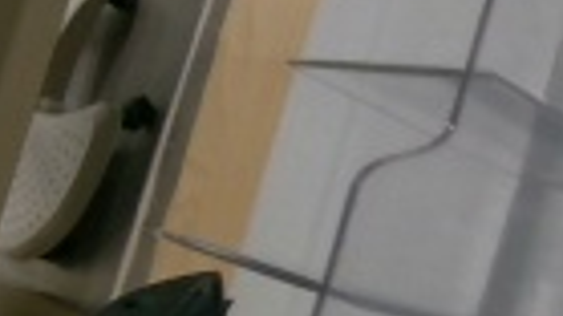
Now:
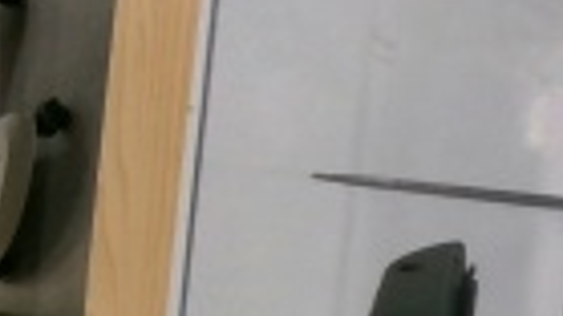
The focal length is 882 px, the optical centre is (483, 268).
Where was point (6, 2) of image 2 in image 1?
[118, 5]
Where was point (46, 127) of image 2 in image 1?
[132, 122]
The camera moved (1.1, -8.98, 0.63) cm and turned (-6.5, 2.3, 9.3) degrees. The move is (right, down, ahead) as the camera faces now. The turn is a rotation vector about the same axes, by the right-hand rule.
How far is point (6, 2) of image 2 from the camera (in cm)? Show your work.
Same point in image 1: (118, 5)
Lens distortion: too large to triangulate
Depth by eye ≈ 173.9 cm
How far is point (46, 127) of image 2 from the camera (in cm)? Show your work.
Same point in image 1: (132, 122)
Lens distortion: small
With the camera's turn undone = (132, 122) rotated by (6.5, -2.3, -9.3) degrees = (54, 78)
Disparity in y = 78 − 127 = -49 px
Pixels from centre = 78 − 268 = -190 px
Depth = (focal length × move down − pixels from centre × move ahead) / disparity = (882 × (-8.98) − (-190) × 0.63) / (-49) = (-7920.36 − (-119.7)) / (-49) = -7800.66 / (-49) = 159.2 cm
